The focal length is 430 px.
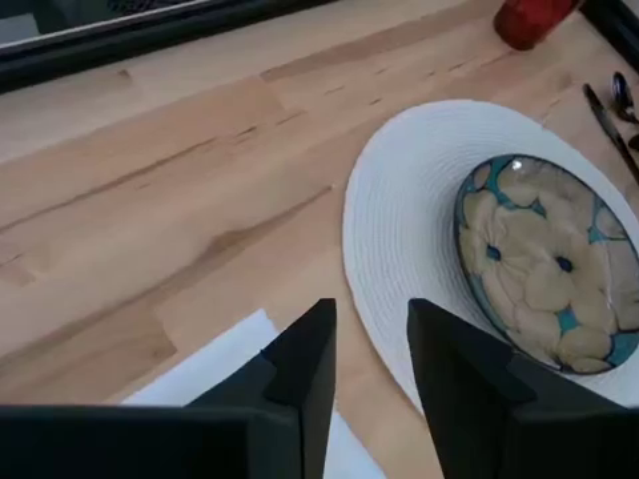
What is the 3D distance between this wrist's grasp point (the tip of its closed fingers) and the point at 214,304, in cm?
21.7

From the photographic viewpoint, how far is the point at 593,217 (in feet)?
1.451

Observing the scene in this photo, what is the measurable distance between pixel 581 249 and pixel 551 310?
3.54 inches

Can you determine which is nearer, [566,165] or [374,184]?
[374,184]

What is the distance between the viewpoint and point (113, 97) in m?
0.345

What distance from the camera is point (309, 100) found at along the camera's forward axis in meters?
0.405

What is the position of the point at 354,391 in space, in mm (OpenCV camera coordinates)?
(26, 111, 311)

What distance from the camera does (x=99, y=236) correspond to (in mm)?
301

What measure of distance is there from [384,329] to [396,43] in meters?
0.322

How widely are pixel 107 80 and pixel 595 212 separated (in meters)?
0.482

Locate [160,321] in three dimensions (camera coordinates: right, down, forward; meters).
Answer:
(-0.106, 0.055, 0.291)

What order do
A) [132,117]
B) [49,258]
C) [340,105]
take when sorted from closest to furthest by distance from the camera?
[49,258]
[132,117]
[340,105]

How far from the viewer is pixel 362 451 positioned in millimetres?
295

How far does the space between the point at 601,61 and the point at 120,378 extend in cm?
70.9

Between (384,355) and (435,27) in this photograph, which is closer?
(384,355)

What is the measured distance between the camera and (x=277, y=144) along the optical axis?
37.5 cm

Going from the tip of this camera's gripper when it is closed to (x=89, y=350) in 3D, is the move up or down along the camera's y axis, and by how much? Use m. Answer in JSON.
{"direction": "down", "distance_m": 0.050}

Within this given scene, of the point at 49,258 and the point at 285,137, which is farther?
the point at 285,137

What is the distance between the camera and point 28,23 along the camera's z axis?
0.340 m

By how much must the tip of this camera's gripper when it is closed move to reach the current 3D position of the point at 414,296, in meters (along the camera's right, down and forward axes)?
(0.065, 0.027, 0.246)

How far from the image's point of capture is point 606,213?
44.4 centimetres

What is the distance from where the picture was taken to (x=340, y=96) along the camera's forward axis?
16.51 inches

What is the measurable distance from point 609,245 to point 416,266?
0.229 m

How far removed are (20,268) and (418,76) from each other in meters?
0.403

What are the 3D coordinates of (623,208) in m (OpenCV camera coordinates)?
(0.357, -0.037, 0.490)

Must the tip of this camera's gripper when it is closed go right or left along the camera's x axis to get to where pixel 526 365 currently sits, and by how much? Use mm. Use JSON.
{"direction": "right", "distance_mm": 20}

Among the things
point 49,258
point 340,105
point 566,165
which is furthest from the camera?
point 566,165
